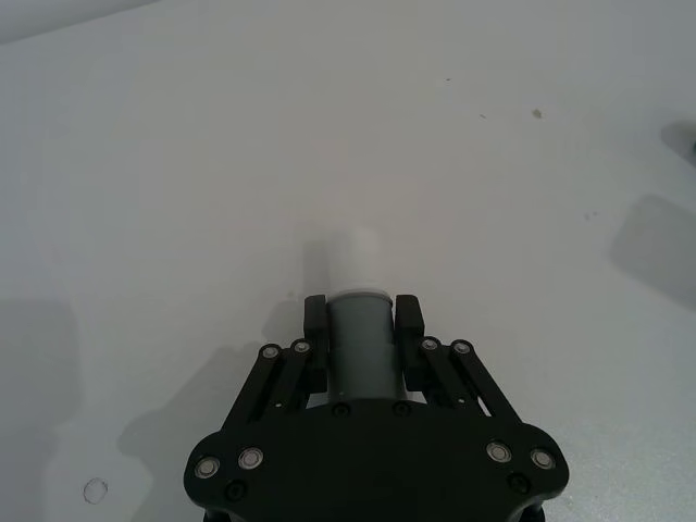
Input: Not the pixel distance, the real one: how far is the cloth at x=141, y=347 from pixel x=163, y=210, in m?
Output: Not in the image.
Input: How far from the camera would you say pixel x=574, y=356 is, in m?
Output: 0.168
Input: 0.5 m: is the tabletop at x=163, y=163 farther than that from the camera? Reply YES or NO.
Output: NO.
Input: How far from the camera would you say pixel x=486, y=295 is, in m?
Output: 0.176
